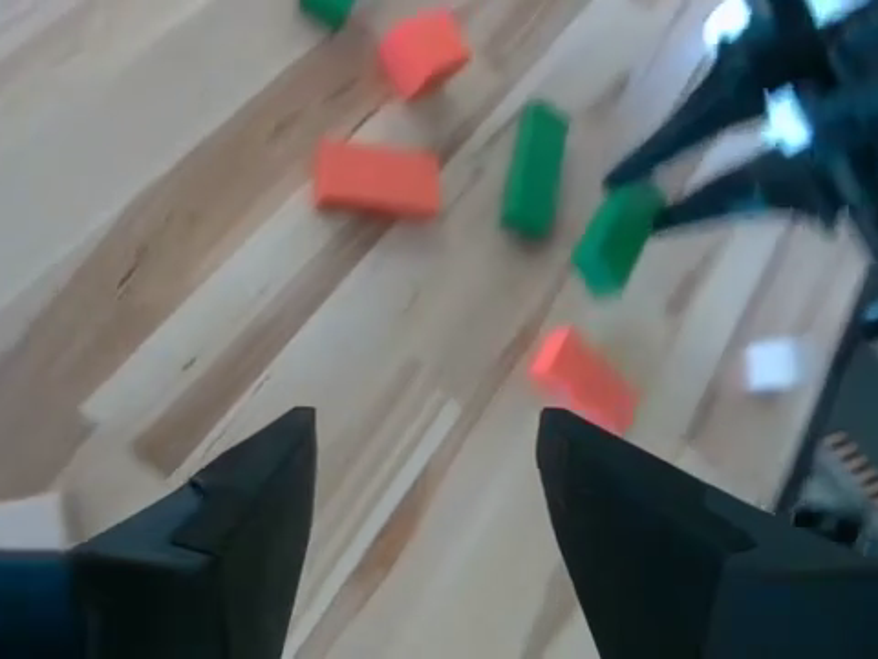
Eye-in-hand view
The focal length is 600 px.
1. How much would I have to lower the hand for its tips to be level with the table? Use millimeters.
about 160 mm
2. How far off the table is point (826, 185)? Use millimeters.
about 130 mm
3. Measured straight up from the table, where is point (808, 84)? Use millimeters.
about 137 mm
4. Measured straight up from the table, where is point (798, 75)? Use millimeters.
about 137 mm
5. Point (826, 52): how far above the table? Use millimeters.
about 147 mm
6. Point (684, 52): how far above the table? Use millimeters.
about 0 mm
